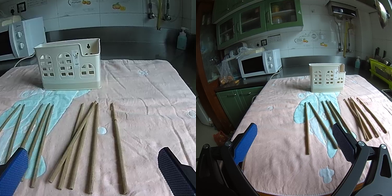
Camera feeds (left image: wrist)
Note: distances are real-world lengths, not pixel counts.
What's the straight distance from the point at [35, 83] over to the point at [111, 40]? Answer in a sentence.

The Euclidean distance from the point at [35, 83] to the point at [111, 40] measures 806 millimeters.

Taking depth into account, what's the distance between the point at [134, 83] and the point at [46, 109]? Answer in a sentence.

distance from the point at [134, 83] to the point at [46, 109] is roughly 283 millimeters

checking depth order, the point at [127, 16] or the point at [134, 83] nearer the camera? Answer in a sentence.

In the comparison between the point at [127, 16] and the point at [134, 83], the closer to the camera is the point at [134, 83].

